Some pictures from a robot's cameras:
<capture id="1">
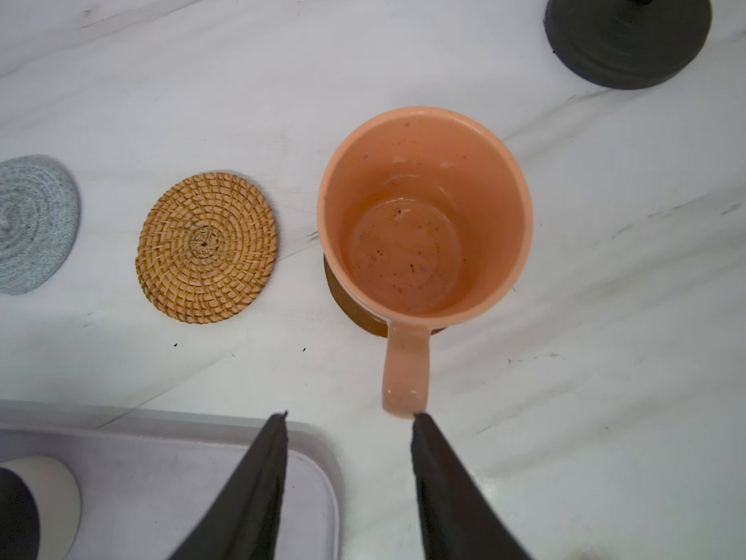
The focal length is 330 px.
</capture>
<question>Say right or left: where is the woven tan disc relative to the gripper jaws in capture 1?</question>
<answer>left</answer>
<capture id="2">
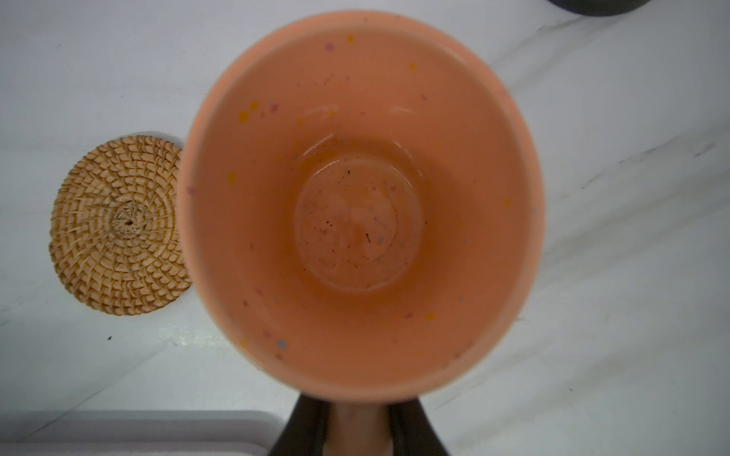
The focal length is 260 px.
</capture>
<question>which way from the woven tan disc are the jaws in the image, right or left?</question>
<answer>right</answer>
